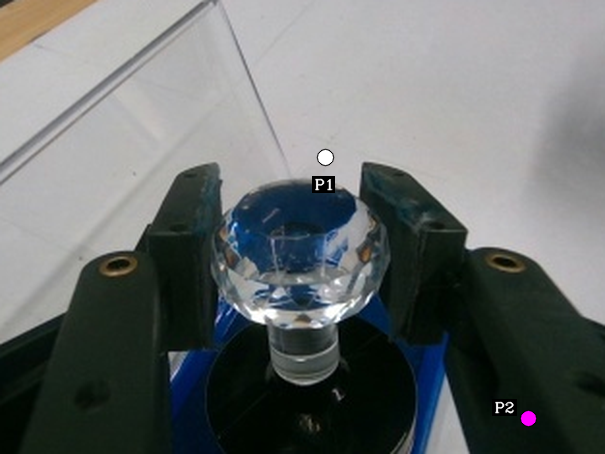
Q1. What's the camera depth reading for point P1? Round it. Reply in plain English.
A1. The depth is 23 cm.

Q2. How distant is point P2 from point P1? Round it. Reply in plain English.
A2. That's roughly 18 cm.

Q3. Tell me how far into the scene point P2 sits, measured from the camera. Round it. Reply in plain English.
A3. I'd say 6 cm.

